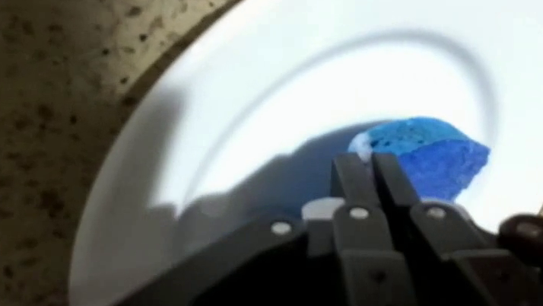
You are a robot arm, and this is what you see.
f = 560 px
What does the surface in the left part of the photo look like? It is a tan or brownish surface with dark speckles, like a stone countertop.
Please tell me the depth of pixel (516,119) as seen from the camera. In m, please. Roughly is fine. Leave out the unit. 0.24
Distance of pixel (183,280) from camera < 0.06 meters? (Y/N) N
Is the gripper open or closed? The gripper looks closed or nearly closed, with its fingers close together.
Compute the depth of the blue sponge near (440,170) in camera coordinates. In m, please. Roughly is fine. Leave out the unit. 0.19
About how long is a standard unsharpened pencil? About 19 centimetres
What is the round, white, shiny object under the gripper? A white plate or dish
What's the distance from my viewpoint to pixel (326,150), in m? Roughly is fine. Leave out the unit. 0.20
